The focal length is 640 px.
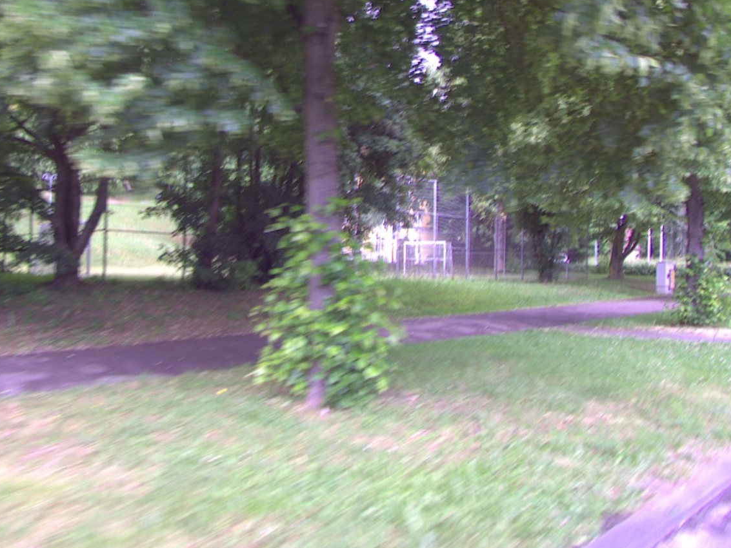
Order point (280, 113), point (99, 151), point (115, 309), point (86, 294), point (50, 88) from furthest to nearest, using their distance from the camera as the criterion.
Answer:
1. point (86, 294)
2. point (115, 309)
3. point (280, 113)
4. point (99, 151)
5. point (50, 88)

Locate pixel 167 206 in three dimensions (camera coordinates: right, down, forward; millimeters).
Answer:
(-5001, -1652, 15644)

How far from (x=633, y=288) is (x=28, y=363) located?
26.9 metres

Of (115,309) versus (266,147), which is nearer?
(266,147)

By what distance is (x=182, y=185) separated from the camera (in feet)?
57.8

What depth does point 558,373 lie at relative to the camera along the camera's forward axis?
8.22m

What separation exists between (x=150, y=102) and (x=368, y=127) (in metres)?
9.90

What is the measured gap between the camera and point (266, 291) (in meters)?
6.30

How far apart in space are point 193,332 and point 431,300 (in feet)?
30.2

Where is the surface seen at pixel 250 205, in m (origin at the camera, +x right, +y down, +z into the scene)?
(-2.78, -1.58, 15.16)

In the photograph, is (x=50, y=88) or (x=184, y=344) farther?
(x=184, y=344)

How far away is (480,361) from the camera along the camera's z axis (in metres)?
8.93

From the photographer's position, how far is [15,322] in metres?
10.3

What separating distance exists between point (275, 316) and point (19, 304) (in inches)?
290

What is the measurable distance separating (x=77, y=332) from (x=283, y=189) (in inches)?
336

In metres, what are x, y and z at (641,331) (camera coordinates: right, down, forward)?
(5.64, 1.13, 14.51)

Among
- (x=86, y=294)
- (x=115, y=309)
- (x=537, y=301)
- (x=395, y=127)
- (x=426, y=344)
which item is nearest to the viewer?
(x=426, y=344)

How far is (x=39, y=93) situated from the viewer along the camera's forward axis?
4.22 metres

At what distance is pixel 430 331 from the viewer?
13527 millimetres

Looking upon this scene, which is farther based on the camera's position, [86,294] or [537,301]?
[537,301]

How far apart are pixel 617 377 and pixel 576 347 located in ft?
9.13

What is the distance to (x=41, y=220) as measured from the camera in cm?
1230

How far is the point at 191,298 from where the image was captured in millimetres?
13721
